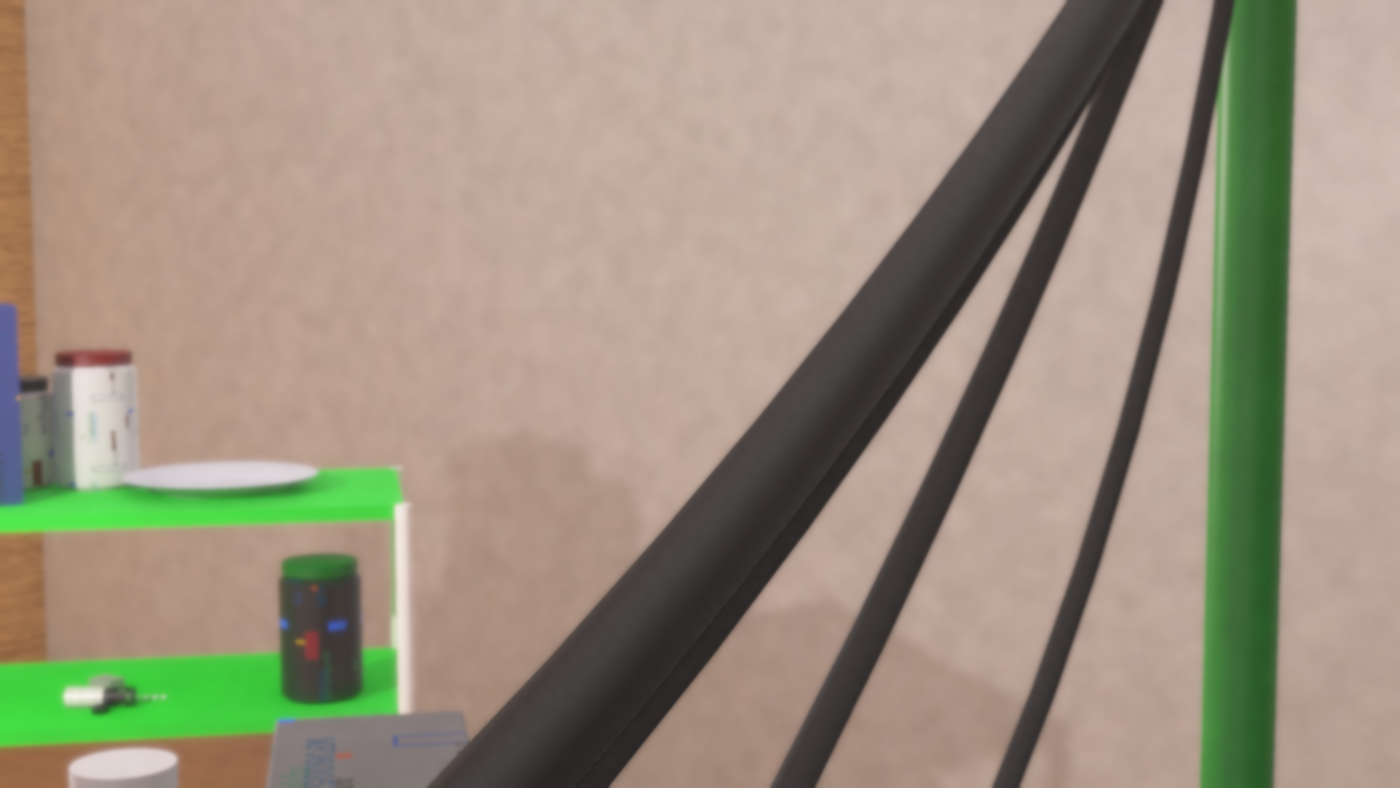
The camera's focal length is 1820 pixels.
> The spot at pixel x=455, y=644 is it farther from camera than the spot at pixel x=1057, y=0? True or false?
true
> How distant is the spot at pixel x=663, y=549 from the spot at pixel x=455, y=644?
380.6 cm
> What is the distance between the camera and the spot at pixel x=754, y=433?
23.9 cm
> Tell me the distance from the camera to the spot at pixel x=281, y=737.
54.4 cm
